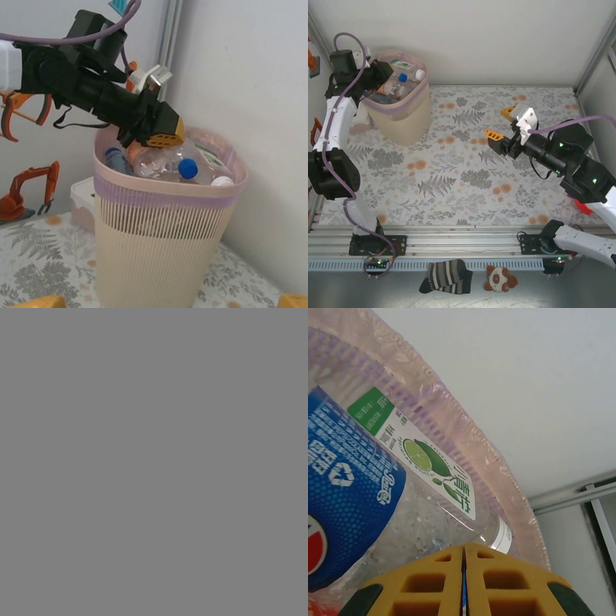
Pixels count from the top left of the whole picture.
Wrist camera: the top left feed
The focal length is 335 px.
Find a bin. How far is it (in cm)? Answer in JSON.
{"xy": [152, 259], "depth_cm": 54.1}
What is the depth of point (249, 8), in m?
0.733
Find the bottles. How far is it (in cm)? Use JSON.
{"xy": [182, 161], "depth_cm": 55.0}
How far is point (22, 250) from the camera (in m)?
0.714
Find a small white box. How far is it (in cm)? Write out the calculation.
Location: (84, 195)
Endpoints: (82, 180), (82, 227)
Span in the image = 227 - 180 = 47 px
True span ≈ 11.6 cm
Depth = focal length * true span / span in the image = 335 * 11.6 / 47 = 82.7 cm
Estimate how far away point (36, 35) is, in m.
0.678
